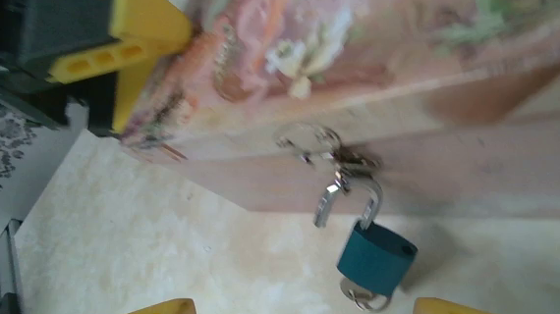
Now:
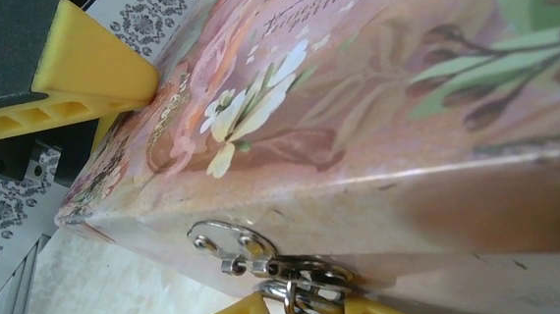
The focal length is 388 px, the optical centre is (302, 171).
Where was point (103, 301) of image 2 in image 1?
[115, 248]
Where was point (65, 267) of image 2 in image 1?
[56, 236]
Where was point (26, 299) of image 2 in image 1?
[14, 275]
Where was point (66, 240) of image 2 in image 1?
[47, 216]
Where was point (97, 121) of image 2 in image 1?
[118, 75]
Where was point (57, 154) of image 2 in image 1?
[82, 107]
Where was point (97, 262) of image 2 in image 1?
[96, 222]
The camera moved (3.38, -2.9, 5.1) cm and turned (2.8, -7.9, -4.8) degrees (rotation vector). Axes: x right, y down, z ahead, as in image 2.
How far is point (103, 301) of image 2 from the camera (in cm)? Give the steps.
In image 1: (115, 248)
Lens distortion: small
With the camera's turn undone = (115, 248) rotated by (-2.8, 7.9, 4.8) degrees = (170, 250)
Disparity in x = 170 − 103 = 67 px
Pixels from centre = 170 − 302 = -132 px
Depth = (focal length × move right − pixels from centre × move ahead) ÷ disparity = (388 × 3.38 − (-132) × 5.1) ÷ 67 = (1311.44 − (-673.2)) ÷ 67 = 1984.64 ÷ 67 = 29.6 cm
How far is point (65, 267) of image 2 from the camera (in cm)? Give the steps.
In image 1: (56, 236)
Lens distortion: small
With the camera's turn undone = (56, 236) rotated by (-2.8, 7.9, 4.8) degrees = (119, 233)
Disparity in x = 119 − 65 = 54 px
Pixels from centre = 119 − 302 = -183 px
Depth = (focal length × move right − pixels from centre × move ahead) ÷ disparity = (388 × 3.38 − (-183) × 5.1) ÷ 54 = (1311.44 − (-933.3)) ÷ 54 = 2244.74 ÷ 54 = 41.6 cm
